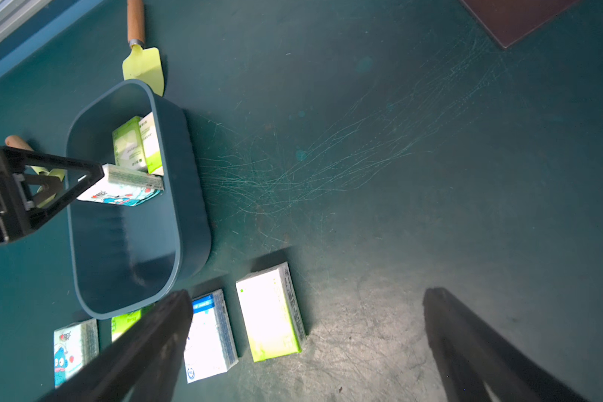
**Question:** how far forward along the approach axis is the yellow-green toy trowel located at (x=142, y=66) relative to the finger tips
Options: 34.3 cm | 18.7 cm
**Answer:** 34.3 cm

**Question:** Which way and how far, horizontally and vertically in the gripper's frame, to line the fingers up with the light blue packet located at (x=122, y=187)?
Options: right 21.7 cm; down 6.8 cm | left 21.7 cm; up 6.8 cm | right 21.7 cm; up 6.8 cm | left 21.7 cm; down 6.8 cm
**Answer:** left 21.7 cm; down 6.8 cm

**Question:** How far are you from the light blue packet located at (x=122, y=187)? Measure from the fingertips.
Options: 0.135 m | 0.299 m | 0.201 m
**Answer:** 0.299 m

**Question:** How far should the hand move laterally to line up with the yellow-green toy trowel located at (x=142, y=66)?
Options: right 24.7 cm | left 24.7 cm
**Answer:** left 24.7 cm

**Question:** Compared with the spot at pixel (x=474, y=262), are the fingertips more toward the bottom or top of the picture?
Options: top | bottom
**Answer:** bottom

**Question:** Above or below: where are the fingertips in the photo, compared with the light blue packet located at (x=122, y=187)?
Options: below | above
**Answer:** below

